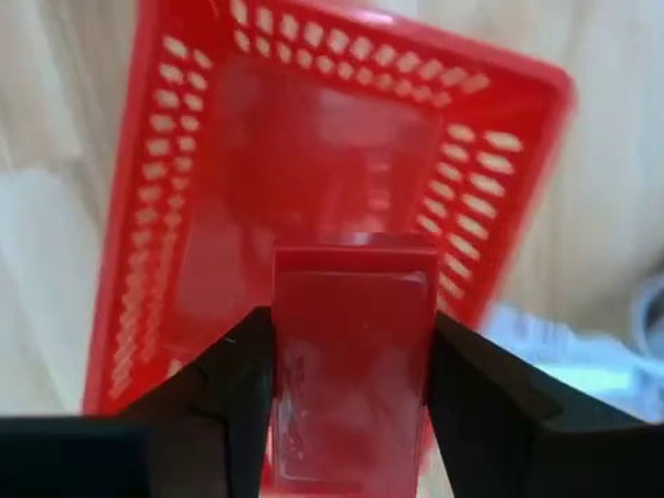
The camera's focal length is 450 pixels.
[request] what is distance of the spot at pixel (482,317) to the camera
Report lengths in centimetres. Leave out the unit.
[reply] 14
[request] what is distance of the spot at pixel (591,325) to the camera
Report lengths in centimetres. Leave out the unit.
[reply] 21
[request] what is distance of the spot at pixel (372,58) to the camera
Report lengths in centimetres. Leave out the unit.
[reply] 14
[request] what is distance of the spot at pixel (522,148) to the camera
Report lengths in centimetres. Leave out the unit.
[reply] 13
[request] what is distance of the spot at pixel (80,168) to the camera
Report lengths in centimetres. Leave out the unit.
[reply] 17
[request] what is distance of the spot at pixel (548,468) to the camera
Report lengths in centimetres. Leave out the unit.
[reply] 6
